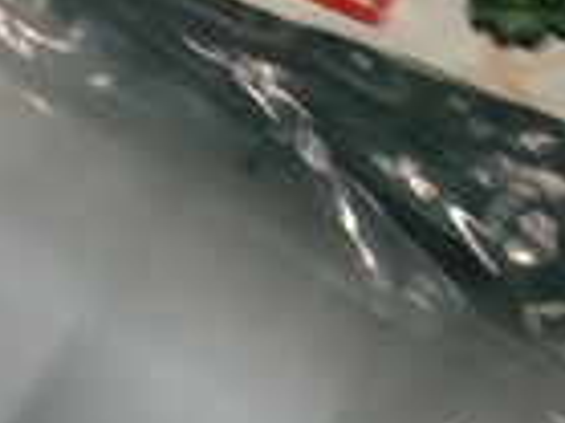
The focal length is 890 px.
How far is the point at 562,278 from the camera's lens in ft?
0.450

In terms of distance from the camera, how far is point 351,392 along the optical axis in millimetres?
131

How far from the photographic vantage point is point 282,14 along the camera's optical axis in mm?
144

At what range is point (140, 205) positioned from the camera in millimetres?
139

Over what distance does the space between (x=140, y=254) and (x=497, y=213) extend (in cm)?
5.6

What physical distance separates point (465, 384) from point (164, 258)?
0.051 meters

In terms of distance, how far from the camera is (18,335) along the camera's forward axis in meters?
0.121

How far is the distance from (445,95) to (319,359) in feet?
0.152

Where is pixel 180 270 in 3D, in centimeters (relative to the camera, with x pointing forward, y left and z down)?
(13.4, 1.6, 0.9)

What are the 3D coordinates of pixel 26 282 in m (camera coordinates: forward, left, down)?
(0.126, 0.037, 0.010)

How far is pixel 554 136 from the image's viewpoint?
142 millimetres

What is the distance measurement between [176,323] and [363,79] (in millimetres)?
49

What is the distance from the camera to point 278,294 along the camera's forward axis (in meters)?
0.137

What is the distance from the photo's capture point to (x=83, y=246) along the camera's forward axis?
132 mm

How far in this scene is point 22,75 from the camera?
0.147m

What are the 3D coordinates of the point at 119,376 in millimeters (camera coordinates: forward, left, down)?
(122, 23, 23)

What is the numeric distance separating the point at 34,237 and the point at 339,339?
49 millimetres
